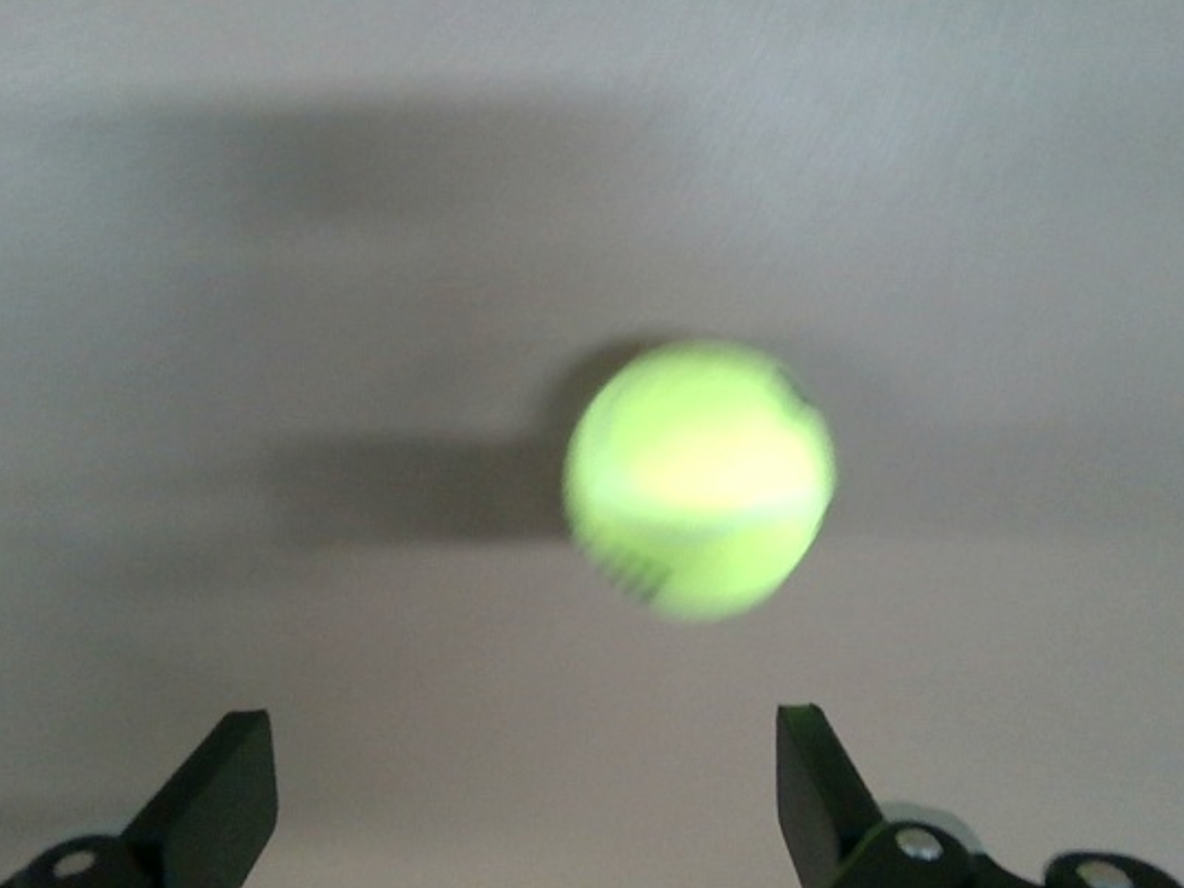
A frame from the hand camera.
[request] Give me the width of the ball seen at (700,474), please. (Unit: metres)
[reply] 0.065 m
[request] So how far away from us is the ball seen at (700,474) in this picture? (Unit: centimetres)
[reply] 19.7 cm
